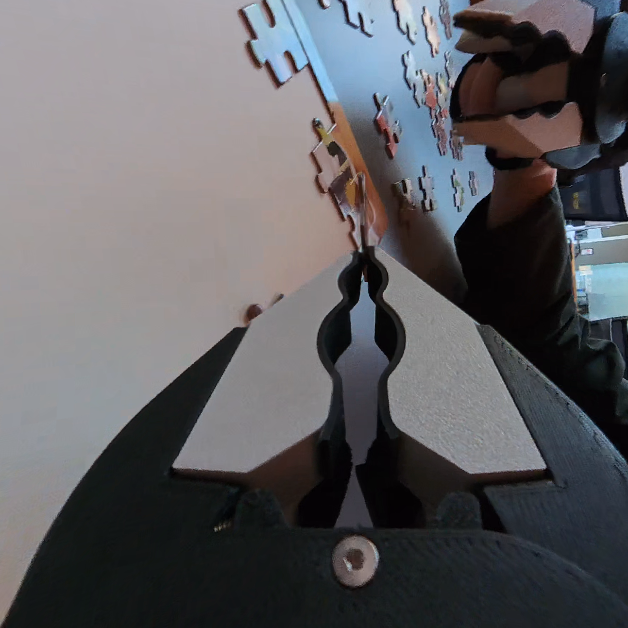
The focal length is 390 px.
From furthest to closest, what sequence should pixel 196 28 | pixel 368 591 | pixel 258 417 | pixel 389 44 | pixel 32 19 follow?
pixel 389 44 → pixel 196 28 → pixel 32 19 → pixel 258 417 → pixel 368 591

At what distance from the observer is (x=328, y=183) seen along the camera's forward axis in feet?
0.666

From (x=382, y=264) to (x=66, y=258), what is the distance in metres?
0.084

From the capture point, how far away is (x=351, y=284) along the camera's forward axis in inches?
4.75

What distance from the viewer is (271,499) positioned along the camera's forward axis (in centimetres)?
6.4

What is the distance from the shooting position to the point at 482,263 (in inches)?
14.23

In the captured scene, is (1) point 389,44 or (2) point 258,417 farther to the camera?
(1) point 389,44

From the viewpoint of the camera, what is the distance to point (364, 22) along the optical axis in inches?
9.59

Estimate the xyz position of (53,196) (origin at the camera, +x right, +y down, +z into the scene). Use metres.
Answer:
(-0.064, -0.030, 0.107)

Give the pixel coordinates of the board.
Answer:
[104, 125]

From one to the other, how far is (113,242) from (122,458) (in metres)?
0.067

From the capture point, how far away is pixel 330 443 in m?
0.074

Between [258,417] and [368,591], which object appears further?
[258,417]

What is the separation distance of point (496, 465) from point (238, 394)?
0.164ft

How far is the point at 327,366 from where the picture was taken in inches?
3.40

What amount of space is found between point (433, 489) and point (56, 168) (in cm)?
11.6

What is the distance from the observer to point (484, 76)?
0.784 feet

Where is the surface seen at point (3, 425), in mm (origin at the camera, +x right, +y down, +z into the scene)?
(-67, 24, 100)
